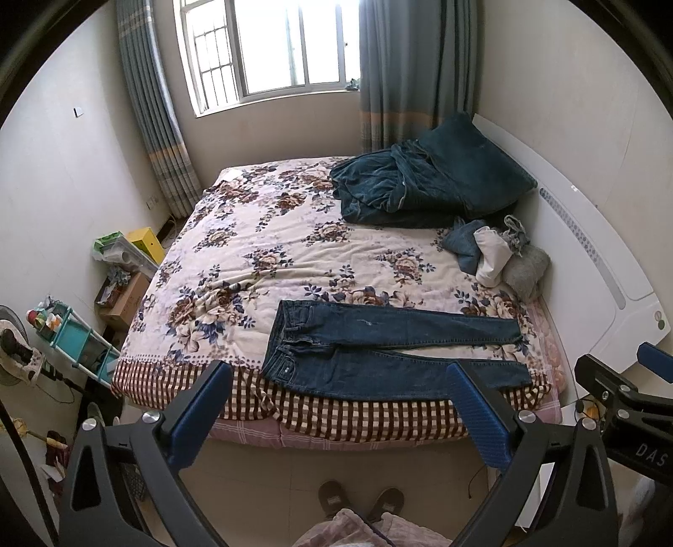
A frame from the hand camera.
**Question:** Nearer to camera: point (x=128, y=186), or the floral cover @ (x=261, y=253)? Reply in plain English. If it isn't there, say 'NOT_FOUND'.
**Answer:** The floral cover @ (x=261, y=253), it seems.

